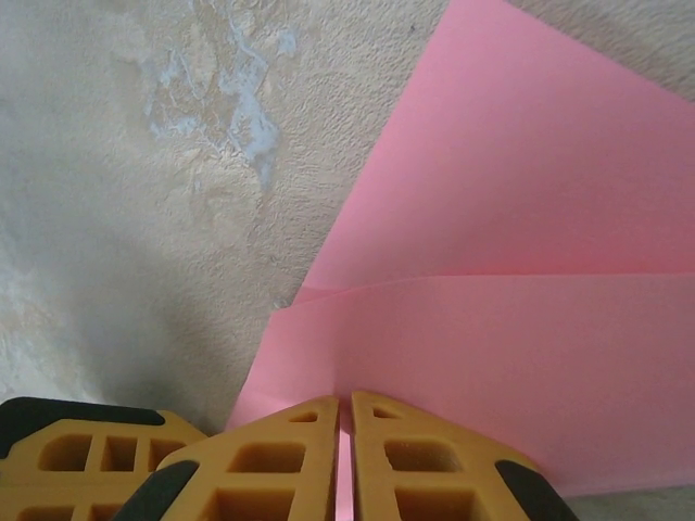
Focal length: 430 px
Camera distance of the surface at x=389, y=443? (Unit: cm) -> 7.0 centimetres
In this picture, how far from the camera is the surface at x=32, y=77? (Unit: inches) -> 4.9 inches
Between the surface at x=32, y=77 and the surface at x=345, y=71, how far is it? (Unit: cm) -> 11.0 centimetres
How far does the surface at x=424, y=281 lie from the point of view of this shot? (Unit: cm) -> 7.3 centimetres
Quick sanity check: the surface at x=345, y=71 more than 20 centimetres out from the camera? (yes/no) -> No
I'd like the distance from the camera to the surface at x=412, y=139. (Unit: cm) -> 6.8 centimetres
